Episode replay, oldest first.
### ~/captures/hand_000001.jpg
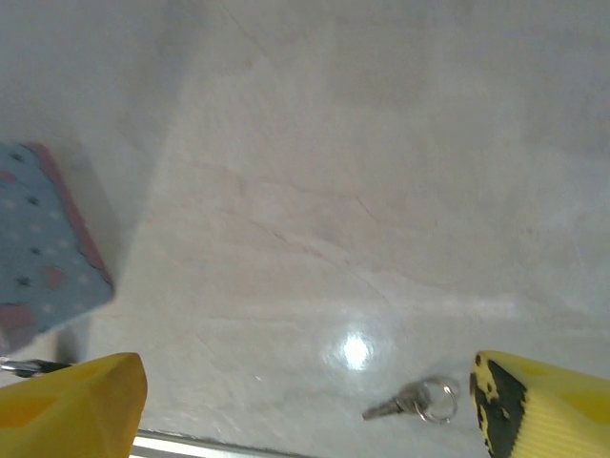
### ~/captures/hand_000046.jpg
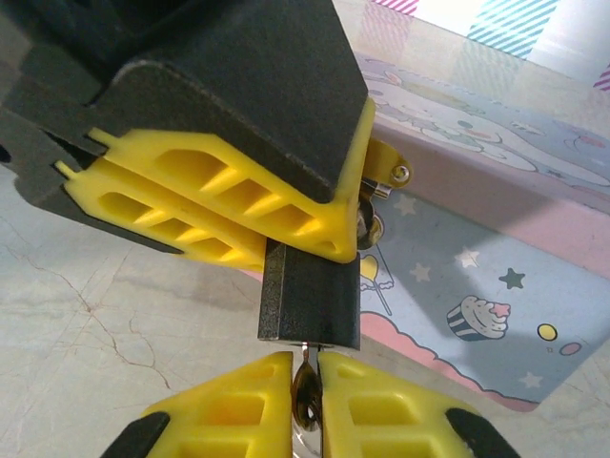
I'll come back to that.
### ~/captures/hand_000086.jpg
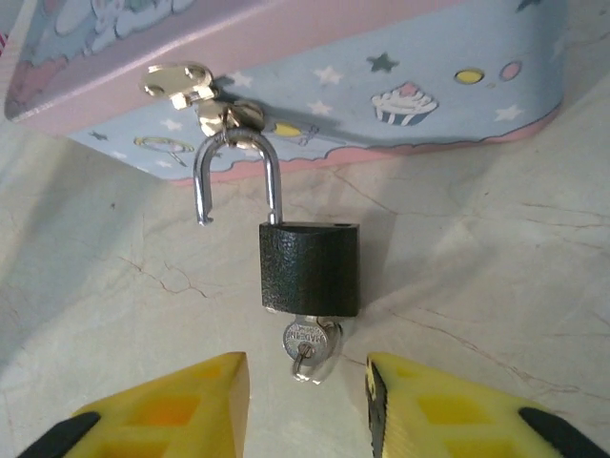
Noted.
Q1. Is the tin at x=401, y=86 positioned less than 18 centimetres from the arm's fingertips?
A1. Yes

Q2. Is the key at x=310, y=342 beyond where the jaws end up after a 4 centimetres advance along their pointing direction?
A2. No

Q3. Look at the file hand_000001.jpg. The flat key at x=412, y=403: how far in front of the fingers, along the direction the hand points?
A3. Roughly 7.3 centimetres ahead of the tips.

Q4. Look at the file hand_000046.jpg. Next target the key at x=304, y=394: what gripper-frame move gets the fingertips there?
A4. 0.1 centimetres left, 0.0 centimetres down and 0.7 centimetres back.

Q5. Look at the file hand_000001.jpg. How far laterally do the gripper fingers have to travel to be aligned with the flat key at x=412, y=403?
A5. Roughly 5.9 centimetres right for the flat key at x=412, y=403.

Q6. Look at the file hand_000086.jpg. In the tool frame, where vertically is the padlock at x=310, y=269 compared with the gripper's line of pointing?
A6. Go 1.2 centimetres up.

